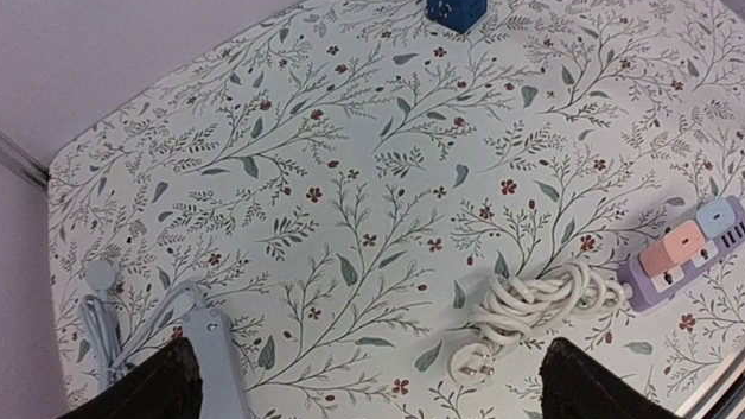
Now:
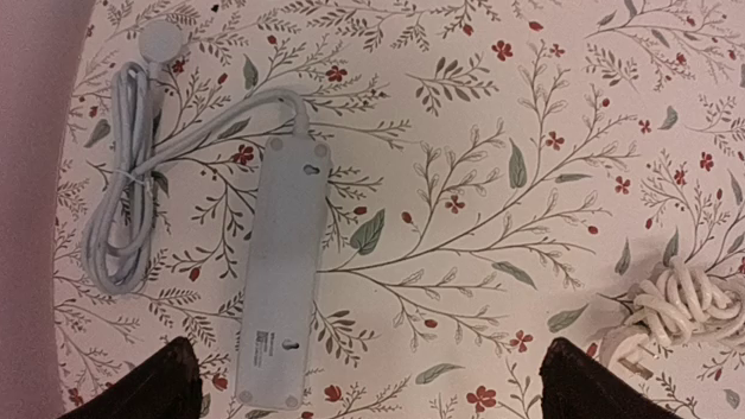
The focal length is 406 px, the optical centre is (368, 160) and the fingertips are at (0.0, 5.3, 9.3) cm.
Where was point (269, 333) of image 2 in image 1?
out of view
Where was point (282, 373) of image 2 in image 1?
out of view
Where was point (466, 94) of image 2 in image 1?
[298, 237]
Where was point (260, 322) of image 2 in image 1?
out of view
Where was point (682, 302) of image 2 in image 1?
[508, 306]
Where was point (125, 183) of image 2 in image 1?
[109, 375]
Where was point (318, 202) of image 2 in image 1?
[225, 345]
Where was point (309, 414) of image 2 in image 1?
out of view
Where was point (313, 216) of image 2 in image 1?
[226, 355]
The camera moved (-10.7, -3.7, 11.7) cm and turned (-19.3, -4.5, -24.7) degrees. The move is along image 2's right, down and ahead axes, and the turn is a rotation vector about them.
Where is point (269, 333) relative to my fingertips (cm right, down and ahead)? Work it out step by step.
Match in image 1: out of view, so can't triangulate
Depth ≈ 22.0 cm
Right of the camera ≈ -5.9 cm
Down from the camera ≈ 10.2 cm
From the fingertips = (right, down, depth) − fingertips = (-5.9, 10.2, 22.0) − (0.0, 5.3, 9.3) = (-5.9, 4.9, 12.7) cm
Between the fingers? no
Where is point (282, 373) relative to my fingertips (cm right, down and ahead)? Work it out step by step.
Match in image 1: out of view, so can't triangulate
Depth ≈ 21.6 cm
Right of the camera ≈ -5.1 cm
Down from the camera ≈ 12.7 cm
From the fingertips = (right, down, depth) − fingertips = (-5.1, 12.7, 21.6) − (0.0, 5.3, 9.3) = (-5.1, 7.4, 12.3) cm
Between the fingers? no
